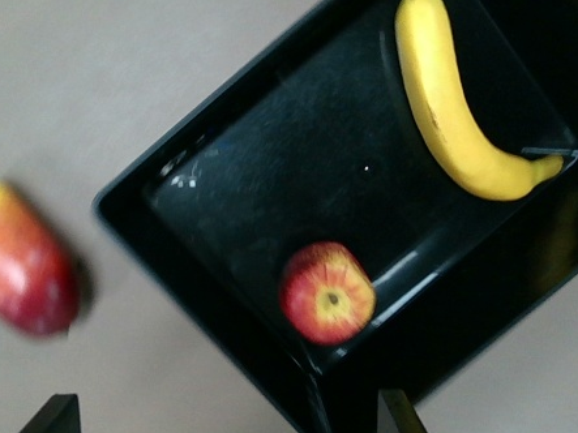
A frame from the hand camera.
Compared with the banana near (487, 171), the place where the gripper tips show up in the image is lower.
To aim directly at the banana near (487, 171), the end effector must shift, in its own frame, up.
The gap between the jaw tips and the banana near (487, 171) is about 299 mm.
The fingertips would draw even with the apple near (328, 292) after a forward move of 190 mm.
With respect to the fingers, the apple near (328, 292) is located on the right.
